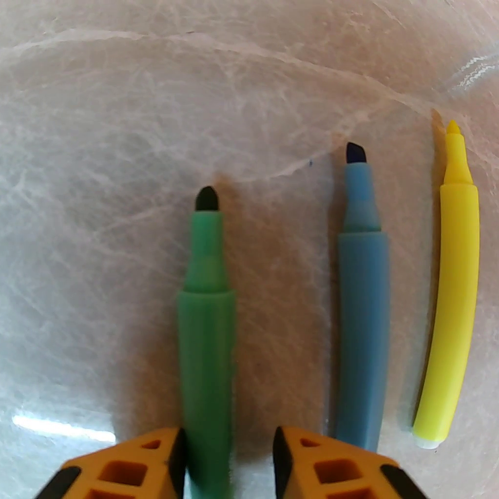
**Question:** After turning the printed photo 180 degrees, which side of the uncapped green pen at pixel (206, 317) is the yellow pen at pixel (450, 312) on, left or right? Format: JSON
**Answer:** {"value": "left"}

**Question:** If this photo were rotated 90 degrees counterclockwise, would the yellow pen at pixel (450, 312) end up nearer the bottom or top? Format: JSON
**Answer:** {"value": "top"}

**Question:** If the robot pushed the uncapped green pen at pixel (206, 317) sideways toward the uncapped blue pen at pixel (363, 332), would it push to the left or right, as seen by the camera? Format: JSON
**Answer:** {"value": "right"}

